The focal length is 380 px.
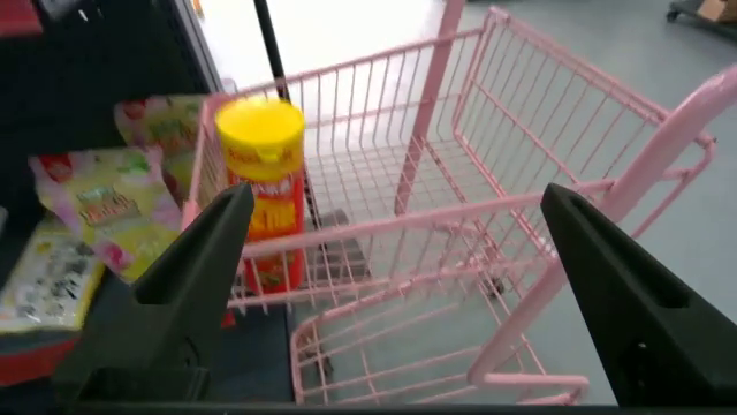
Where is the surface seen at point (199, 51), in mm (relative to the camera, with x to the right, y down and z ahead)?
(-273, -263, 623)

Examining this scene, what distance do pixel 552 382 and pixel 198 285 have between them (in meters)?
0.704

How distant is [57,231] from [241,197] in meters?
0.696

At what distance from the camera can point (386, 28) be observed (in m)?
2.486

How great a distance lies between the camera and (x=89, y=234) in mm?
522

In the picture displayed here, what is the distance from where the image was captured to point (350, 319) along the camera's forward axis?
3.373 ft

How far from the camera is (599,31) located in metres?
2.211

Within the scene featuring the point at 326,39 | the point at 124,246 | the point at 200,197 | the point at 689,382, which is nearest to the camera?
the point at 689,382

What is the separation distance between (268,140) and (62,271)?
0.503 m

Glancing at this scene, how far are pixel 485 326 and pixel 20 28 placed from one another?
1.016 metres

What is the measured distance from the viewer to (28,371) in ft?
1.745

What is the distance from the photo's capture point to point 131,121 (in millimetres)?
596

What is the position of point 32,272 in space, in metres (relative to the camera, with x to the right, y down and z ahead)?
(-0.498, 0.088, 0.575)

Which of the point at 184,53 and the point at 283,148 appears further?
the point at 184,53

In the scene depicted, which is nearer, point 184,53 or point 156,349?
point 156,349

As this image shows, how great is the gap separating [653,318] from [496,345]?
438mm

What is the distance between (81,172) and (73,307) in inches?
7.75

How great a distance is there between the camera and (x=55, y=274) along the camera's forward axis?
57.2 cm

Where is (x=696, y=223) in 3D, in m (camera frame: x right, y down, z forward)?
(1.065, 0.032, 1.249)

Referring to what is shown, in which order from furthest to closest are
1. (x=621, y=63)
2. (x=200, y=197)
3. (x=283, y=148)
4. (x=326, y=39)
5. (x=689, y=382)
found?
(x=326, y=39) → (x=621, y=63) → (x=200, y=197) → (x=283, y=148) → (x=689, y=382)

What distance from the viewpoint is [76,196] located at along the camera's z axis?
497 millimetres

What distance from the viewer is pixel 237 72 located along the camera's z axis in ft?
7.045
